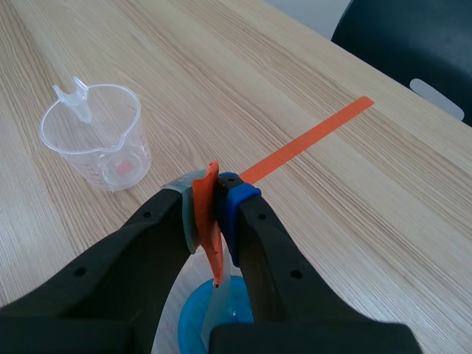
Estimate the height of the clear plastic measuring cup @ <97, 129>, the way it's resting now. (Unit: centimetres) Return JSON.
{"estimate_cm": 8.8}
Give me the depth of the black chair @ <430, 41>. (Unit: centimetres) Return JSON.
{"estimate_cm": 46.1}
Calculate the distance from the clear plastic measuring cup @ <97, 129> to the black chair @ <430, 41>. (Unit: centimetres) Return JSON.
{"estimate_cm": 51.5}
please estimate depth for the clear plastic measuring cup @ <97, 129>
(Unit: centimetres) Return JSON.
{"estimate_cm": 32.6}
